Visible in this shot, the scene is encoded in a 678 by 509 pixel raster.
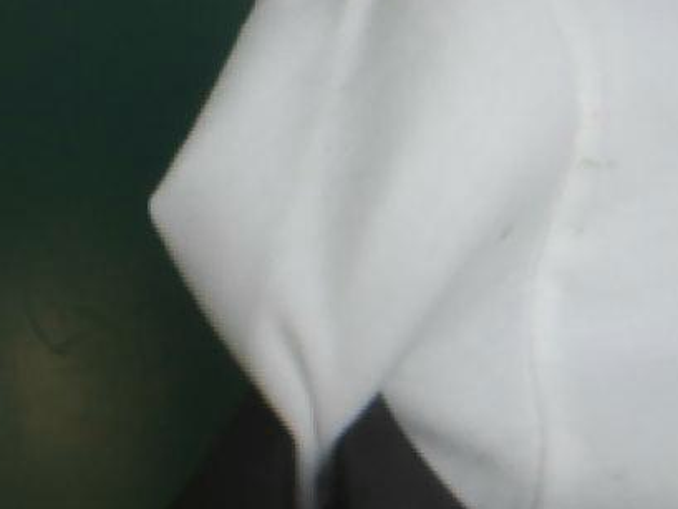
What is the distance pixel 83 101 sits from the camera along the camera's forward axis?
9.51 inches

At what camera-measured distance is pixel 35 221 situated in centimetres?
24.6

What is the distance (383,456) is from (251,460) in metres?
0.014

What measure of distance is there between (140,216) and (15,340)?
54 millimetres

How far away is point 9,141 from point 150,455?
0.341 feet

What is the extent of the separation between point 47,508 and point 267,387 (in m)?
0.176

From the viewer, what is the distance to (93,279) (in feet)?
0.812

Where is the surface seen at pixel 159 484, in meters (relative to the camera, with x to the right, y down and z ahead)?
(-0.054, 0.070, 0.252)

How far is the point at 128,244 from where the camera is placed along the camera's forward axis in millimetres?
246

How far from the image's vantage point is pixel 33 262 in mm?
248

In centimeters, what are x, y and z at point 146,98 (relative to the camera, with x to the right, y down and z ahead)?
(-5.7, -4.7, 24.1)

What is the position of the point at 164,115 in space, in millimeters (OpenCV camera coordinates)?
(-52, -42, 241)

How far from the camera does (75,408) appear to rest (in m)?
0.251

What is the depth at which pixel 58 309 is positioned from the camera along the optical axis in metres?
0.249

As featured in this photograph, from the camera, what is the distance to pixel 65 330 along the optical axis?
0.249m

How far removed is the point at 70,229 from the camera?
0.246 m
